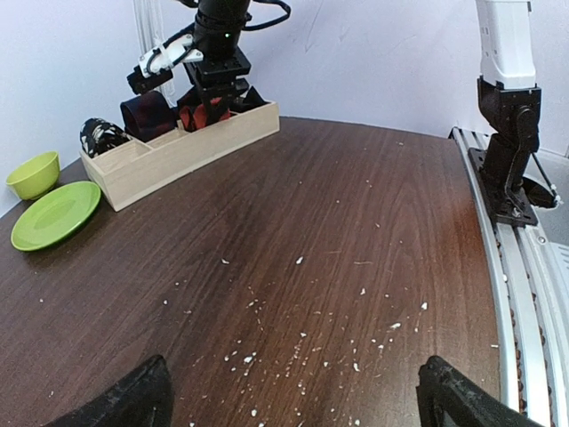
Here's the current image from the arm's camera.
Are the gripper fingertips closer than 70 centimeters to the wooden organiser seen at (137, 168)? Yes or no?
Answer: yes
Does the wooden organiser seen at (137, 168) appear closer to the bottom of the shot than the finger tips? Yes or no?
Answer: no
